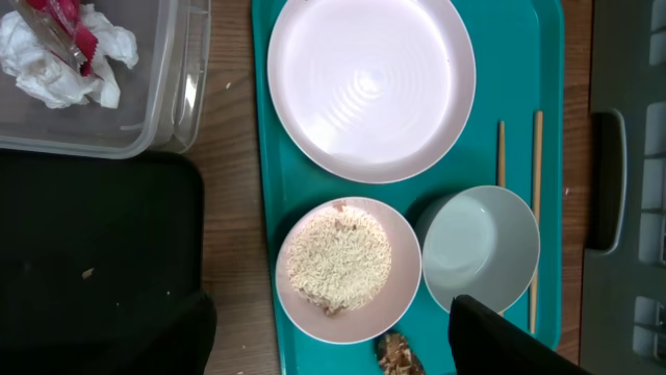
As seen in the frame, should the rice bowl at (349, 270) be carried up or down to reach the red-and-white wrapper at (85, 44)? Up.
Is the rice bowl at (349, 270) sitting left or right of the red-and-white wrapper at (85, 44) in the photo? Right.
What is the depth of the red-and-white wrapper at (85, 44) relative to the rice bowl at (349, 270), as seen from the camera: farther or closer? Closer.
